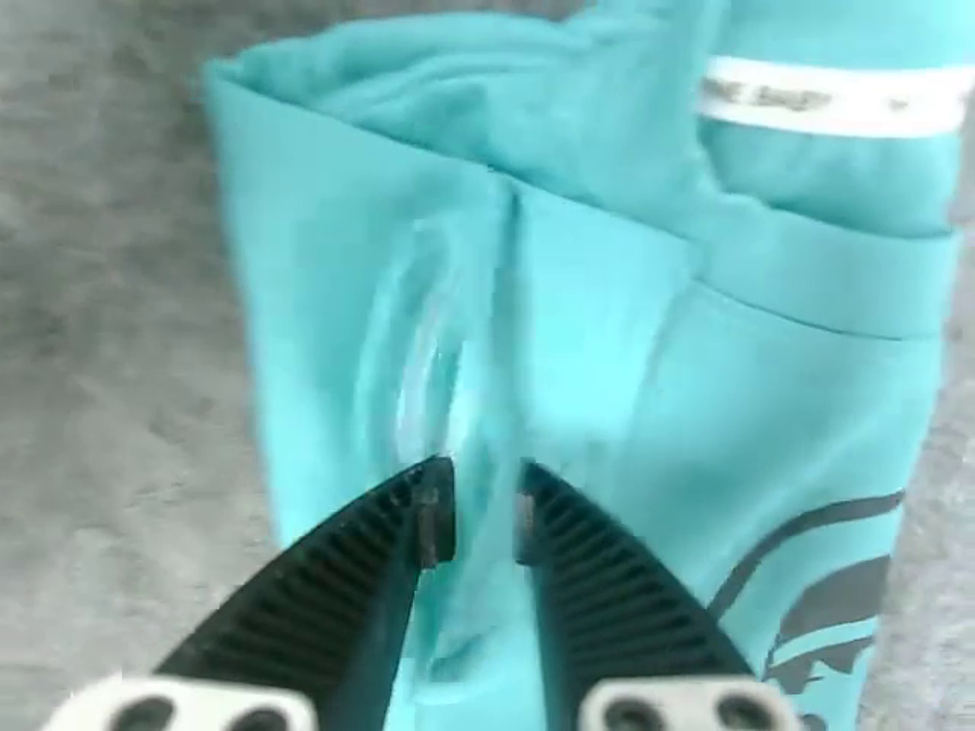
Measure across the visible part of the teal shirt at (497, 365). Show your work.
True size: about 14.2 cm
Edges: (253, 365), (940, 365)
Size in pixels = 940 - 253 = 687 px
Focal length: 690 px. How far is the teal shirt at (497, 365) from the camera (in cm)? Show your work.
Distance = focal length * true size / size in pixels = 690 * 14.2 / 687 = 14.3 cm
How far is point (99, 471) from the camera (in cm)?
16.6
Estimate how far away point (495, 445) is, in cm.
14.6
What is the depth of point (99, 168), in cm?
14.2
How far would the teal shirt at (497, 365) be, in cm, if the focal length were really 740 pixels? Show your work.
Distance = focal length * true size / size in pixels = 740 * 14.2 / 687 = 15.3 cm
